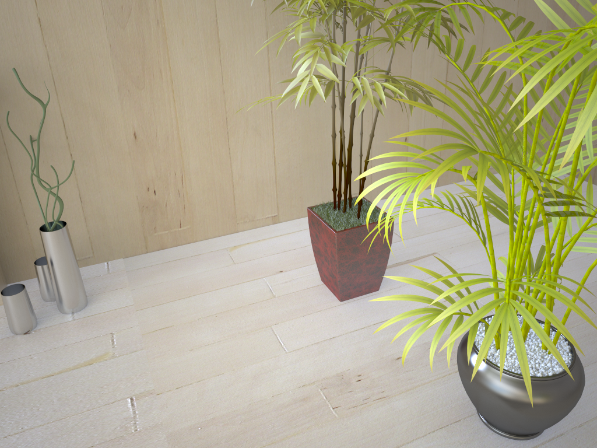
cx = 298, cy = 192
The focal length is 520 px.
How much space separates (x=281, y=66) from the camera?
6.31 ft

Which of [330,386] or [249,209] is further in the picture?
[249,209]

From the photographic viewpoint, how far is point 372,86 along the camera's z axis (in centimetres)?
211

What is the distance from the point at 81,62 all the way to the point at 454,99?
1.53 meters

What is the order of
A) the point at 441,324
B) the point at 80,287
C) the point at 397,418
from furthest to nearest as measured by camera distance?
the point at 80,287
the point at 397,418
the point at 441,324

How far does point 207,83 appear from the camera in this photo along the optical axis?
1835 mm

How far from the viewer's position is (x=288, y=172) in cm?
209

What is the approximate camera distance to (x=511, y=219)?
1.07 metres

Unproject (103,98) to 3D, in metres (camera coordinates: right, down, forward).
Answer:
(-0.65, -0.31, 1.71)

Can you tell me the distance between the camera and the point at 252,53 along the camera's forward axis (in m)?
1.86

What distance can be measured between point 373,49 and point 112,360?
1.46 m

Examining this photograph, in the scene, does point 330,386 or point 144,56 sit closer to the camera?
point 330,386

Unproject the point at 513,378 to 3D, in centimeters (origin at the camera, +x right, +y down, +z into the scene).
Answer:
(43, 37, 103)

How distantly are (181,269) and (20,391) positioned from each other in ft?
2.11

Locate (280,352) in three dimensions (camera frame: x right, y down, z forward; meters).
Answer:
(-0.05, 0.44, 1.42)

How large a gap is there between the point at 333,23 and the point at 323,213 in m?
0.56

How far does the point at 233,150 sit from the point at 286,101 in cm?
28

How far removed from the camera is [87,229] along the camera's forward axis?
184 centimetres

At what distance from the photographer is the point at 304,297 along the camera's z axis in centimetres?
166

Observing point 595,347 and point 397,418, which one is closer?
point 397,418

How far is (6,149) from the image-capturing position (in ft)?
5.41

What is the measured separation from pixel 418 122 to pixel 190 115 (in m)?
1.00

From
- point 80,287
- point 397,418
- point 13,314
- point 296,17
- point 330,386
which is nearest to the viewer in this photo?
point 397,418
